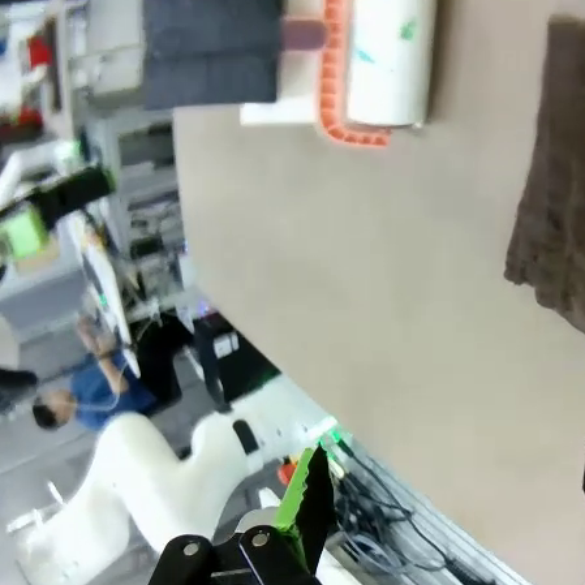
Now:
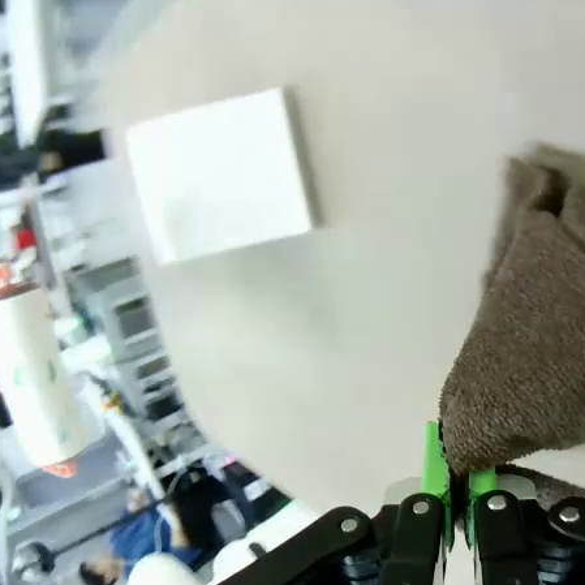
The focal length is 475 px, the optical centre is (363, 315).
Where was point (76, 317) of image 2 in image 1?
[74, 142]
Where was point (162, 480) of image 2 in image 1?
[132, 324]
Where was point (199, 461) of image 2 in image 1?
[174, 310]
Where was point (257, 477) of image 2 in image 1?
[229, 331]
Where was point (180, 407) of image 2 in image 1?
[163, 248]
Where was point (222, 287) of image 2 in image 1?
[276, 152]
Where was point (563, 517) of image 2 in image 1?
on the gripper
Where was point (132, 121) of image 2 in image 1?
out of view
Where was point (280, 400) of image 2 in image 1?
[312, 285]
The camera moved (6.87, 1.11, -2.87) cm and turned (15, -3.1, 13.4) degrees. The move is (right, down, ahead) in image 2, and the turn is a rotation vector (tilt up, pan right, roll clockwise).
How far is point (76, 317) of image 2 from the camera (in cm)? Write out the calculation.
Match in image 1: (74, 142)
Lens distortion: too large to triangulate
Estimated depth ≈ 207.0 cm
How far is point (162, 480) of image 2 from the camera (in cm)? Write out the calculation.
Match in image 1: (132, 324)
Lens distortion: too large to triangulate
Estimated depth ≈ 199.9 cm
